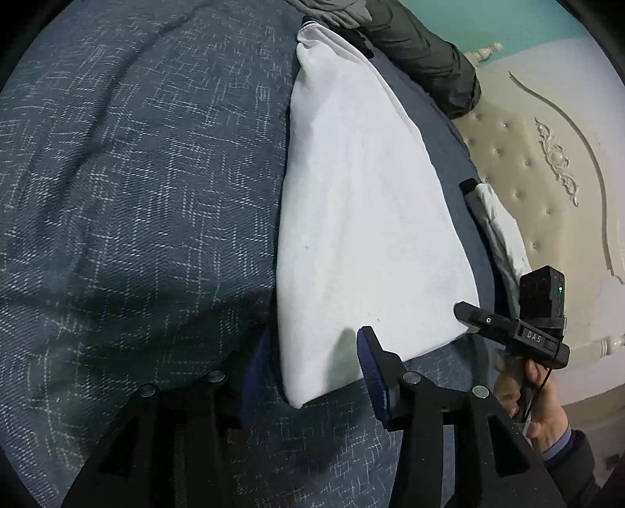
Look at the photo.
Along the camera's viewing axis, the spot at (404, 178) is 213 mm out.
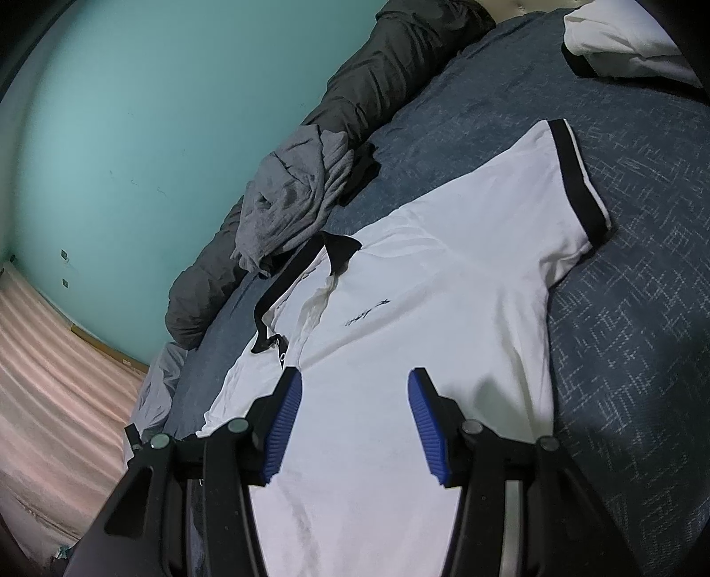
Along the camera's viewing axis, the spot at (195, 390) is 744 mm out.
